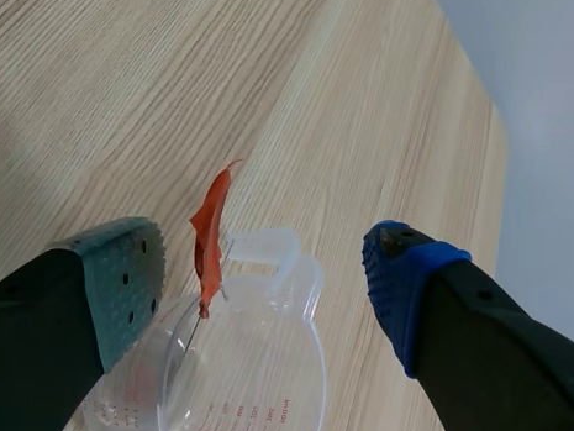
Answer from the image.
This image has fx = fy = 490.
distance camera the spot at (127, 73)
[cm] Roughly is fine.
approx. 28 centimeters
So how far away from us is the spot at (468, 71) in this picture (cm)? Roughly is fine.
approx. 67 centimeters
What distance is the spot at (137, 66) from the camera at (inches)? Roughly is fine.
approx. 11 inches
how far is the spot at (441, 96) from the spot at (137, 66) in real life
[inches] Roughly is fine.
approx. 16 inches
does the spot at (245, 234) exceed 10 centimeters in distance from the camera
yep
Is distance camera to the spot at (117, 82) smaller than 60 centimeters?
yep
